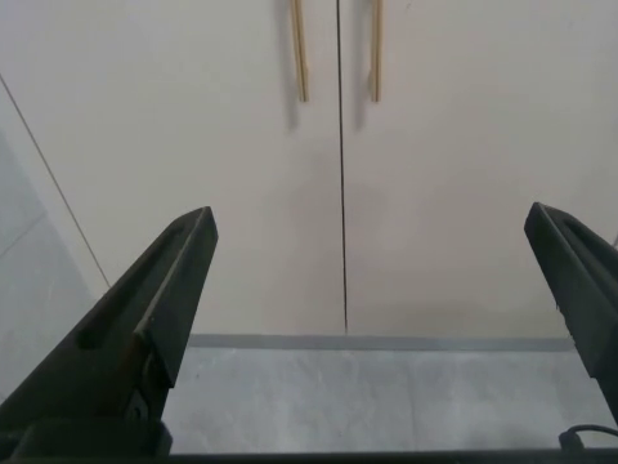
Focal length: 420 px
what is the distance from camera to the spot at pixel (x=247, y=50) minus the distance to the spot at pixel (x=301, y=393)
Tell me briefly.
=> Estimated -0.33m.
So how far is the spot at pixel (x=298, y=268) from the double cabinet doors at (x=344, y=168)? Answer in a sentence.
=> It comes to 0.20m.
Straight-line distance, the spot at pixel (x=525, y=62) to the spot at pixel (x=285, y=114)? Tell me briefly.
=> 0.28m or so.
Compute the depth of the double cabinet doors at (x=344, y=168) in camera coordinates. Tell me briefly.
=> 0.56m.
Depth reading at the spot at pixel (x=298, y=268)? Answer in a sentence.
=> The depth is 0.67m.
